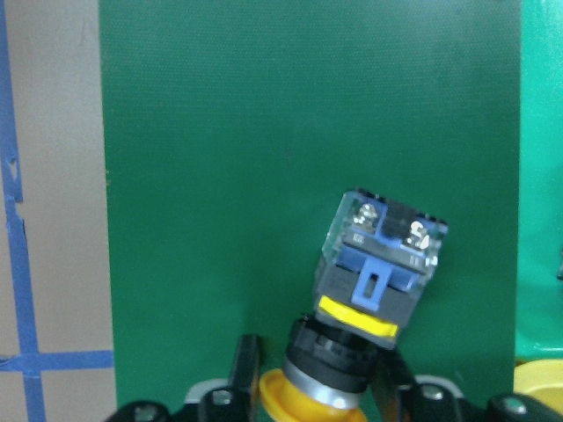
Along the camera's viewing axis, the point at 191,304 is 15.1 centimetres out.
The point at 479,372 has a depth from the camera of 15.2 centimetres.
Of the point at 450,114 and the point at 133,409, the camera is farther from the point at 450,114.
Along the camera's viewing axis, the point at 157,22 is 14.3 centimetres out.
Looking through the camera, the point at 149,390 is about 15.3 centimetres away.
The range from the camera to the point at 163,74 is 14.5 centimetres.
